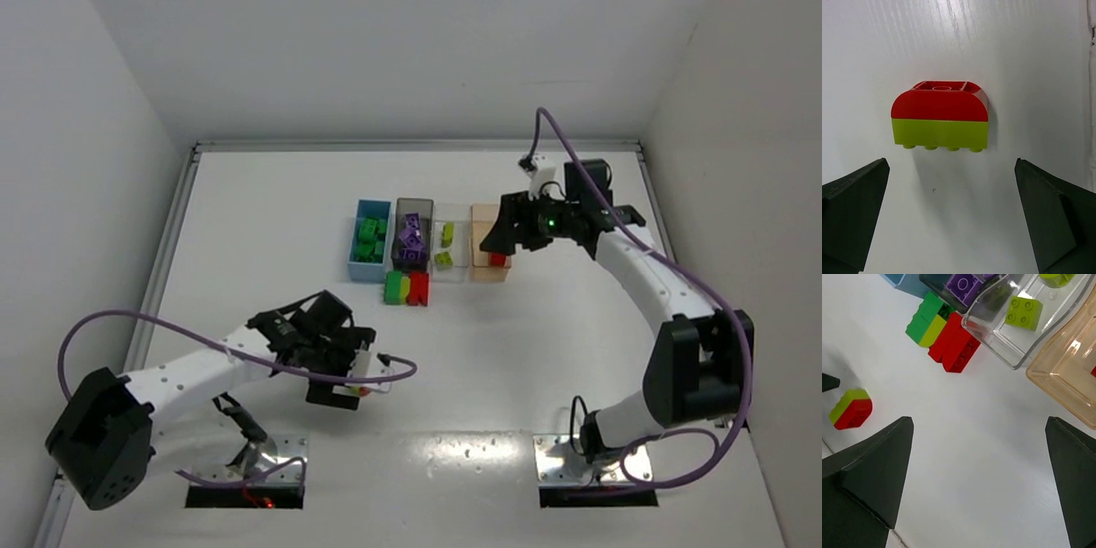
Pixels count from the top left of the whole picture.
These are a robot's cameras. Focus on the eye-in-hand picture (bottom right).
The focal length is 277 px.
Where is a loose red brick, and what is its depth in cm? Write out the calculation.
Location: (954, 344)
Edges: (940, 334), (972, 355)
Apparent span = sqrt((972 - 940)**2 + (355 - 334)**2) = 38 px
Physical span ~ 4.7 cm
Distance from the camera = focal length * physical span / apparent span = 277 * 4.7 / 38 = 34.3 cm
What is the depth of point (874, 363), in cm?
43.1
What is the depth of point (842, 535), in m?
0.074
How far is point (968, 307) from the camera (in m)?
0.304
